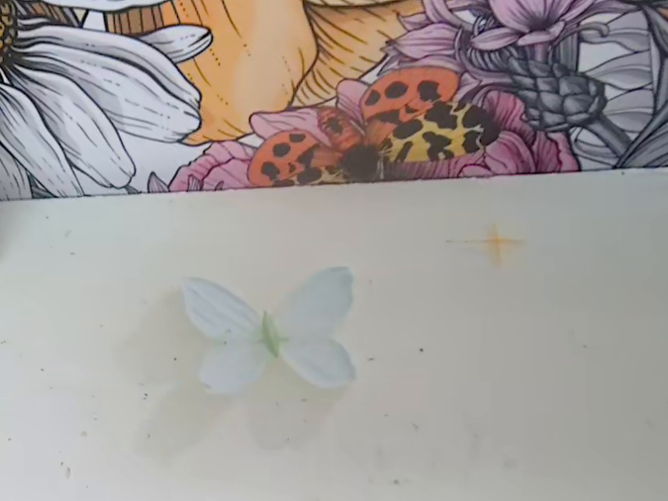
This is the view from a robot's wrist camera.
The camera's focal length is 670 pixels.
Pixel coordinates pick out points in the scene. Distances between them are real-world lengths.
Query: how far pixel (x=150, y=377) from pixel (x=527, y=471)
No need to be exact. Reply in plain English.
Result: I'd say 20cm.
Query: How distant is pixel (x=221, y=398) from pixel (x=379, y=475)? No need to be exact. Reply in plain English.
Result: My estimate is 9cm.
Query: depth of pixel (x=150, y=377)
No need to be exact. Reply in plain English.
Result: The camera is 38cm from pixel (x=150, y=377).
Query: How distant is pixel (x=189, y=115) from pixel (x=432, y=180)? No need to be exact. Reply in plain English.
Result: My estimate is 18cm.
Query: Find the distance between pixel (x=527, y=471) and the camera. No need to be exact. Reply in plain English.
Result: 37cm from the camera.
Query: Estimate the extra distance from the camera to pixel (x=432, y=180) compared with pixel (x=221, y=398). No need to be exact. Reply in plain English.
Result: Around 14cm deeper.
Query: Range to pixel (x=189, y=115)? No need to be exact. Reply in plain English.
Result: Its depth is about 45cm.
